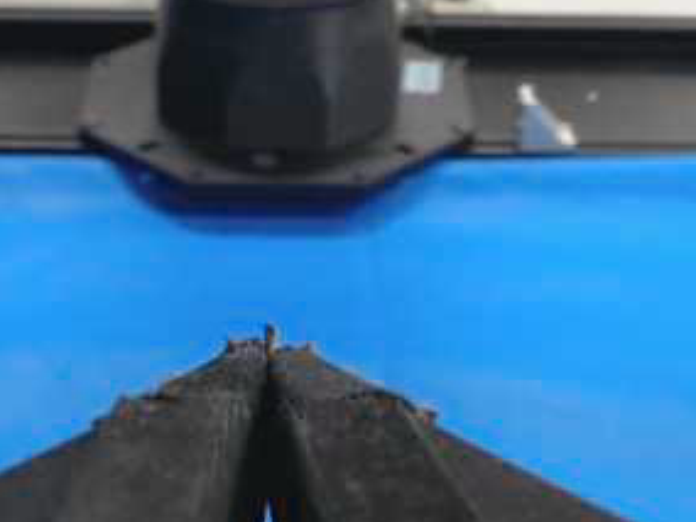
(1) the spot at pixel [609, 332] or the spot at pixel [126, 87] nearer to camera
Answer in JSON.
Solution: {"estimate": "spot at pixel [609, 332]"}
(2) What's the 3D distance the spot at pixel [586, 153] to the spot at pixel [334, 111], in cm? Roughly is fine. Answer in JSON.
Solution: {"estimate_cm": 16}
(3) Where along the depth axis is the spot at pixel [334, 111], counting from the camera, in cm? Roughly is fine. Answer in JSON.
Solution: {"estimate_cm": 83}
